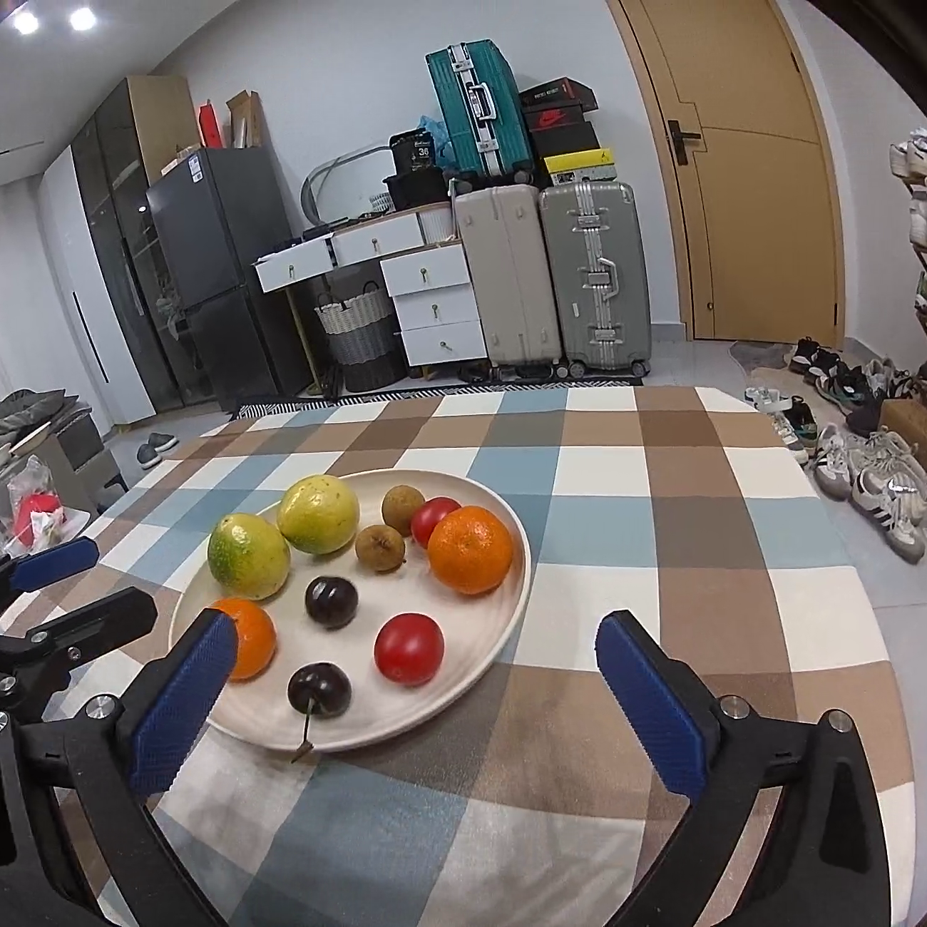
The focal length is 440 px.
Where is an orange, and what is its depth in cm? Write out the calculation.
Pixel: (469, 545)
Edge pixels: (435, 527), (506, 573)
Size in pixels = √((506 − 435)² + (573 − 527)²) = 85 px
Actual size ≈ 4.0 cm
Distance = focal length × actual size / size in pixels = 440 × 4.0 / 85 = 20.7 cm
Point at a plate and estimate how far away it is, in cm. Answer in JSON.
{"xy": [255, 712], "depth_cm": 17.7}
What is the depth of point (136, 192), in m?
1.637
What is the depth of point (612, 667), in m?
0.097
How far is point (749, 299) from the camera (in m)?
1.397
